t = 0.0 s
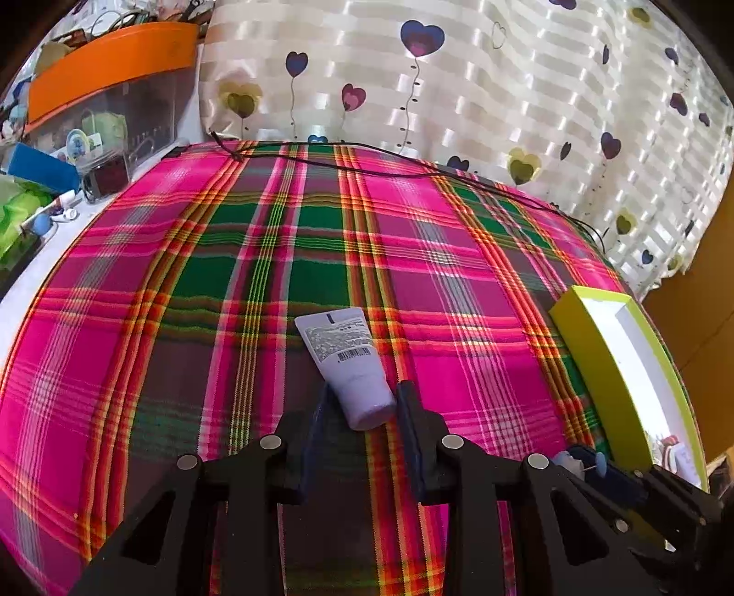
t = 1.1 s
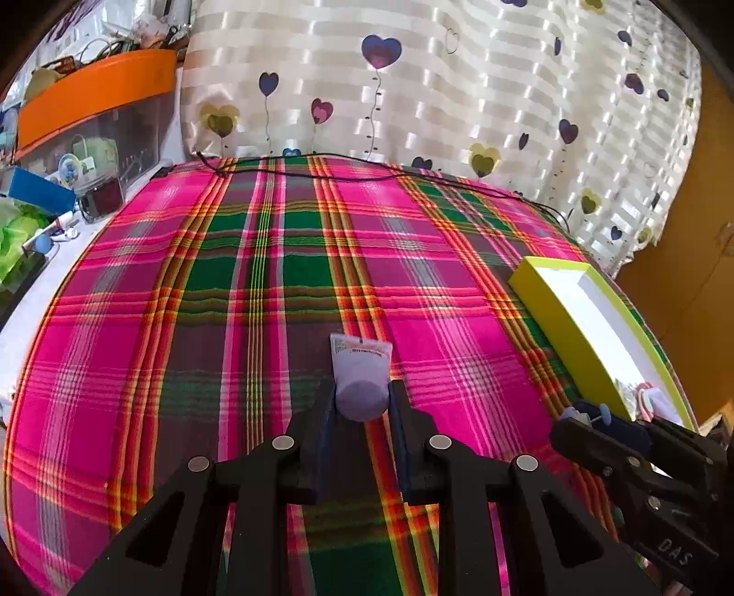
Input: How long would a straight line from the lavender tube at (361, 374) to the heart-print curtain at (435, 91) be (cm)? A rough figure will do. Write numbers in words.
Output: fifty centimetres
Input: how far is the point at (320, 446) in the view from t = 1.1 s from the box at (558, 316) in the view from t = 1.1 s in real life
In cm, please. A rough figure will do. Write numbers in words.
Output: twenty-two centimetres
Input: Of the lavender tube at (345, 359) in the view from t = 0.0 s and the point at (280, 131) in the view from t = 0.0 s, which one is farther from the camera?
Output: the point at (280, 131) in the view from t = 0.0 s
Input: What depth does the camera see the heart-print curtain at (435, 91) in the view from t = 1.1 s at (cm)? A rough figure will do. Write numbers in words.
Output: thirty-seven centimetres
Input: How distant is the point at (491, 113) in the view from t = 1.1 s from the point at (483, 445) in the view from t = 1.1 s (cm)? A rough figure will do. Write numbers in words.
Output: fifty-seven centimetres
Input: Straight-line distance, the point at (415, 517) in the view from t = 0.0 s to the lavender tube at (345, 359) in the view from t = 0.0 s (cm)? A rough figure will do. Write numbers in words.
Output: eight centimetres
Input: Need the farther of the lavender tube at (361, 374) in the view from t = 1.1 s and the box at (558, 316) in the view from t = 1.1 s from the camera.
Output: the box
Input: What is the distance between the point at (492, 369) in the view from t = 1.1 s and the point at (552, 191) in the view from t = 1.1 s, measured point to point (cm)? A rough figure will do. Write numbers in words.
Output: sixty-seven centimetres
